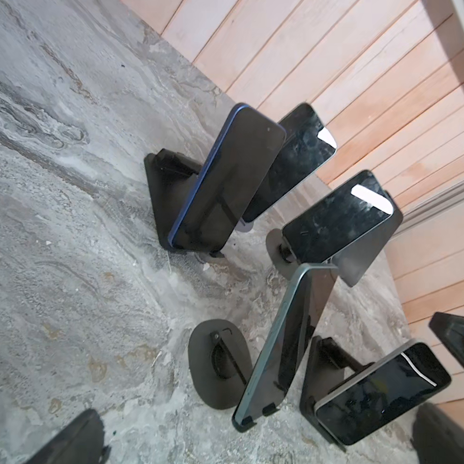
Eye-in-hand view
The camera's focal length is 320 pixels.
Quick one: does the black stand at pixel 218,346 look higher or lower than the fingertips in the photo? In the photo, the black stand at pixel 218,346 appears higher than the fingertips.
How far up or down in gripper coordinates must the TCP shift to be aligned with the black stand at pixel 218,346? Go 14.6 centimeters down.
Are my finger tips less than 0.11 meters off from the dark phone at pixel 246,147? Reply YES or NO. NO
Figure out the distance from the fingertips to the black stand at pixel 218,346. That's about 23.8 centimeters.
